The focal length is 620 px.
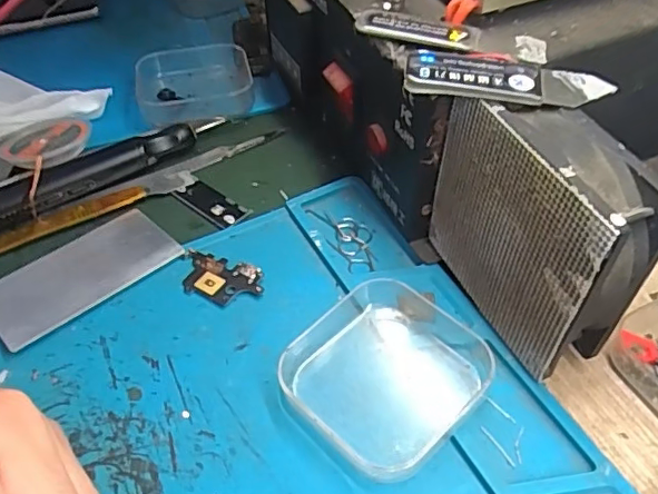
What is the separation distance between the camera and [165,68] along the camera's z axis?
0.370 metres

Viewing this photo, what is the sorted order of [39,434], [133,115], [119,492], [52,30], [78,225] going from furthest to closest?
1. [52,30]
2. [133,115]
3. [78,225]
4. [119,492]
5. [39,434]

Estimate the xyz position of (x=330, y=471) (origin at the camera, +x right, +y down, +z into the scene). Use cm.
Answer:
(0.0, 7.7, 21.0)

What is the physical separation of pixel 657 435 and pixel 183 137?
0.254 meters

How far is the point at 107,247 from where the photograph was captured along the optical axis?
282 millimetres

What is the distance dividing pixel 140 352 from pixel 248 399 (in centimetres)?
5.0

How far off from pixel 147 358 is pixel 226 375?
0.033 metres

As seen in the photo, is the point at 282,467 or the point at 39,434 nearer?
the point at 39,434

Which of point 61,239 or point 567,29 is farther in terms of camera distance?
point 61,239

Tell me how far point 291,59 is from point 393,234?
11.2cm

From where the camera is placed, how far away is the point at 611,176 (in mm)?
184

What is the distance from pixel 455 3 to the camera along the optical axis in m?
0.233

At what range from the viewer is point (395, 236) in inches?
10.97

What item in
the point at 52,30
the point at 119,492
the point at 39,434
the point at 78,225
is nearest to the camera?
the point at 39,434

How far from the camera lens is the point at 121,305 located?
261 millimetres

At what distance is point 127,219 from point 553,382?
0.668ft

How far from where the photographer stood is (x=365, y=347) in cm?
24.0

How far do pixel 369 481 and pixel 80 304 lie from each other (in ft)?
0.458

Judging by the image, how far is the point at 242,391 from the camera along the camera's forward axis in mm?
232

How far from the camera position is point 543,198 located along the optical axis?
0.619 ft

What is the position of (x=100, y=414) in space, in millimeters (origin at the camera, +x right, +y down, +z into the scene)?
(-84, 62, 227)

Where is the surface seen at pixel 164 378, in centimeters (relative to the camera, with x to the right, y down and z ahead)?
(-6.3, 5.1, 23.7)

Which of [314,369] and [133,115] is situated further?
[133,115]
